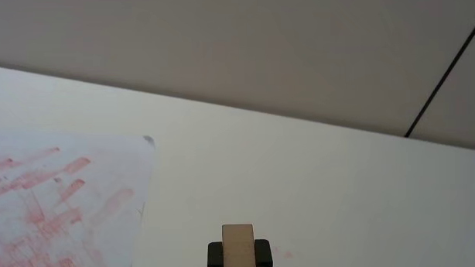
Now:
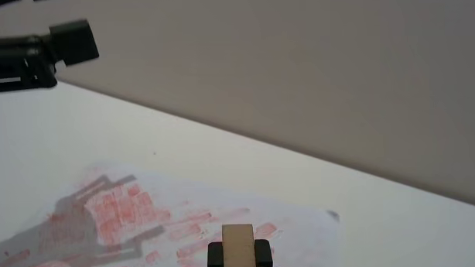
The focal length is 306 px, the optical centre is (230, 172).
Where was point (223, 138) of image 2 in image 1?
[31, 79]
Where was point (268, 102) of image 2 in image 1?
[72, 32]
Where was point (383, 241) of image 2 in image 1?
[195, 154]
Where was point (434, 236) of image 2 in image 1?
[238, 142]
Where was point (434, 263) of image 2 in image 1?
[236, 163]
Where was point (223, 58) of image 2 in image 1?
out of view
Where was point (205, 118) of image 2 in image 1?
[8, 59]
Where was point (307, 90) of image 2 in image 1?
[107, 14]
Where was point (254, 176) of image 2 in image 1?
[67, 114]
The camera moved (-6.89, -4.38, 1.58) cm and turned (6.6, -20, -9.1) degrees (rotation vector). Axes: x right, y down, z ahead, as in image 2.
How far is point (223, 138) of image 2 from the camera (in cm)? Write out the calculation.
In image 1: (31, 79)
Lens distortion: small
Corrected for the turn = (31, 79) rotated by (-6.6, 20, 9.1) degrees = (173, 108)
Parallax in x = 173 - 223 = -50 px
Pixels from centre = 173 - 230 = -57 px
Depth = (focal length * move right - pixels from centre * move ahead) / parallax = (306 * (-6.89) - (-57) * 1.58) / (-50) = (-2108.34 - (-90.06)) / (-50) = -2018.28 / (-50) = 40.4 cm
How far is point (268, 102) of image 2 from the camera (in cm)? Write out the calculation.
In image 1: (72, 32)
Lens distortion: small
Corrected for the turn = (72, 32) rotated by (-6.6, 20, 9.1) degrees = (212, 71)
Parallax in x = 212 - 268 = -56 px
Pixels from centre = 212 - 230 = -18 px
Depth = (focal length * move right - pixels from centre * move ahead) / parallax = (306 * (-6.89) - (-18) * 1.58) / (-56) = (-2108.34 - (-28.44)) / (-56) = -2079.9 / (-56) = 37.1 cm
